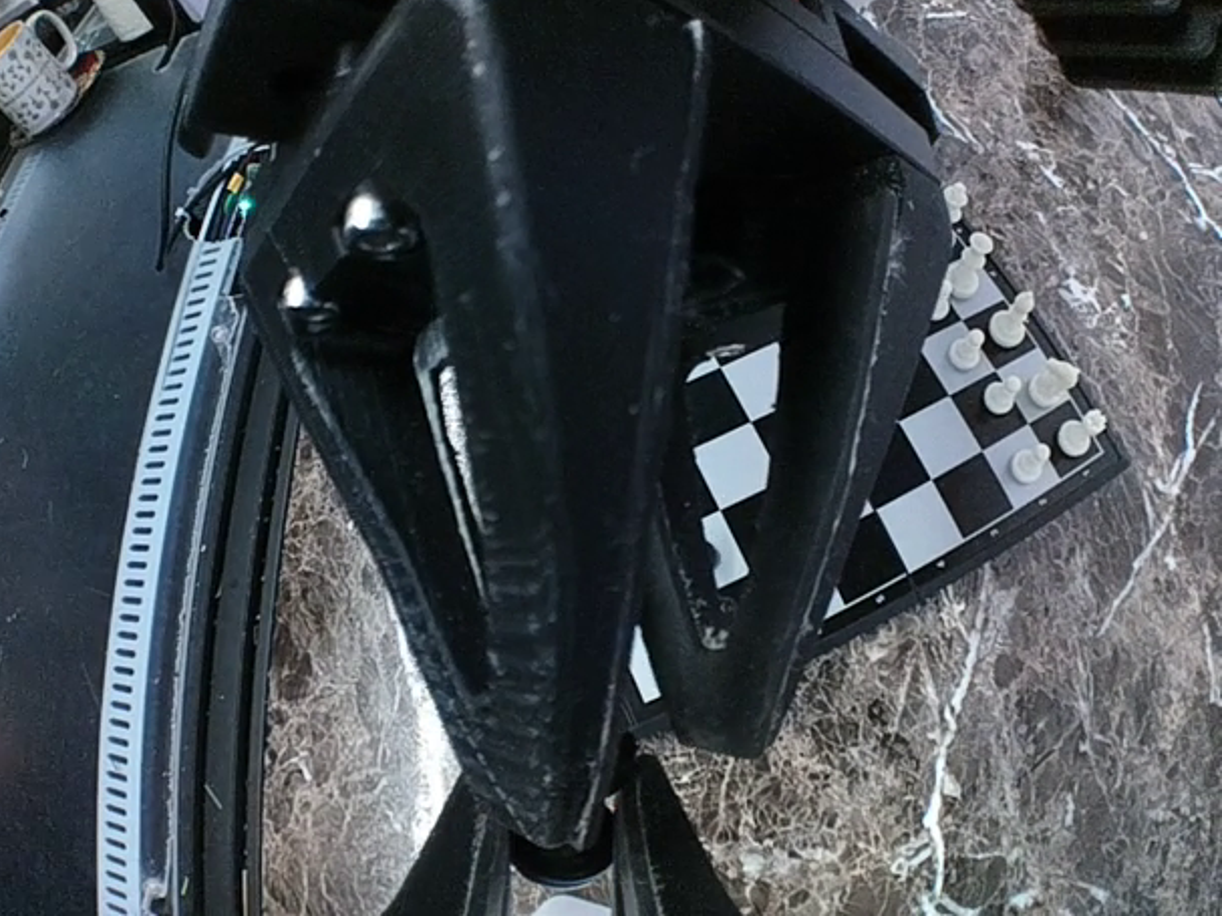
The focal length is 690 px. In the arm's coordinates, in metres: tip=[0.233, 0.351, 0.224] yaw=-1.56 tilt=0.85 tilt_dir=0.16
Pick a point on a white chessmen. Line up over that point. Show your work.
White chessmen: pixel (1009, 321)
Spot straight below the gripper: (640, 729)
Gap right in the image ≈ 0.199 m
Gap up in the image ≈ 0.177 m
Image right, in the arm's axes = (cos(yaw), sin(yaw)) = (cos(-1.56), sin(-1.56)) = (0.011, -1.000)
Image up, in the arm's axes = (-sin(yaw), cos(yaw)) = (1.000, 0.011)
Move = gap right × image right + gap up × image up = 0.199 × (0.011, -1.000) + 0.177 × (1.000, 0.011) = (0.179, -0.197) m
Target = tip + move = (0.233, 0.351) + (0.179, -0.197) = (0.412, 0.154) m
Distance to move = √(0.179² + (-0.197)²) = 0.266 m
Lined up already (within 0.02 m)? 0.266 ≥ 0.02, so no
